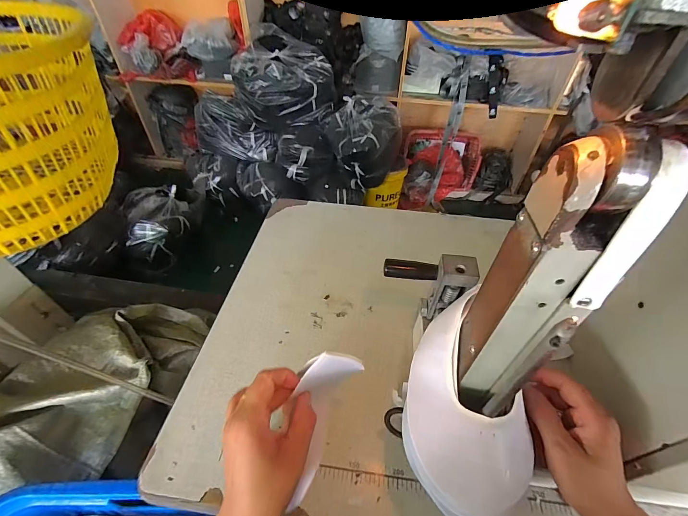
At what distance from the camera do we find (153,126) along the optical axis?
7.065ft

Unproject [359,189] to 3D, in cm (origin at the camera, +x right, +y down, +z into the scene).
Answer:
(8.4, -37.3, 169.5)

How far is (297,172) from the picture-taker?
1701 millimetres

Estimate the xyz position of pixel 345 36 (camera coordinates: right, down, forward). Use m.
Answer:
(0.009, -1.190, 1.682)

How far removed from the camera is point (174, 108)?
6.747ft

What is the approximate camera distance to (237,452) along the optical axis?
0.249 m

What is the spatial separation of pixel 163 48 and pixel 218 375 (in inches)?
89.86

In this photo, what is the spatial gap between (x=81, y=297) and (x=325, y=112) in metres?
1.320

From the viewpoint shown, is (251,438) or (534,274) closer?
(534,274)

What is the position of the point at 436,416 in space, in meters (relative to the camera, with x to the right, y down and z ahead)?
(0.080, 0.137, 0.270)

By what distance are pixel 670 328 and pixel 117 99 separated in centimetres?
288.7

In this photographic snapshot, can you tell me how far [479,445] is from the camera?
0.841 ft

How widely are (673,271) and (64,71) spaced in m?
0.849

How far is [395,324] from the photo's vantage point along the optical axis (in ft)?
1.598

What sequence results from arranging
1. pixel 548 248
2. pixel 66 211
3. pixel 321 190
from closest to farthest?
pixel 548 248 < pixel 66 211 < pixel 321 190

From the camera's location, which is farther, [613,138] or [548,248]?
[548,248]

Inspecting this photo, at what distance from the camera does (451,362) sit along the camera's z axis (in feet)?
0.909

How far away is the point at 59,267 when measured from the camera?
1.304 m

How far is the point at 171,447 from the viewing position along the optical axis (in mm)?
354

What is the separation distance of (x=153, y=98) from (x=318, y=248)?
2.163 metres

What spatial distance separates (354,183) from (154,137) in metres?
1.558

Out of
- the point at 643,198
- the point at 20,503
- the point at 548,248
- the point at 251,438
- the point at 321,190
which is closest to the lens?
the point at 643,198

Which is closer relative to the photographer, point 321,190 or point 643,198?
point 643,198
